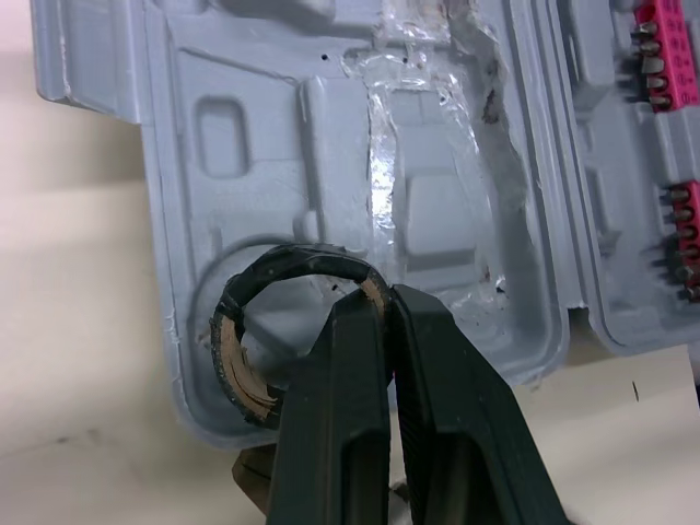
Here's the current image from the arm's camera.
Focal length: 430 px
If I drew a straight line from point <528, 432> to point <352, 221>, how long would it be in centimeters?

Approx. 8.0 cm

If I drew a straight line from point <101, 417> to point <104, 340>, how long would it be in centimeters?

Approx. 2.1 cm

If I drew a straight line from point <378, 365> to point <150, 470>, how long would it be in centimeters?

Approx. 8.5 cm

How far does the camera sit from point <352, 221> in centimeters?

Approx. 12.8 cm

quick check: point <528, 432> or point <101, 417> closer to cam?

Point <528, 432>

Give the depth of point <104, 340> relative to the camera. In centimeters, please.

Approx. 11.6 cm

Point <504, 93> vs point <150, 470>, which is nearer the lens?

Point <150, 470>

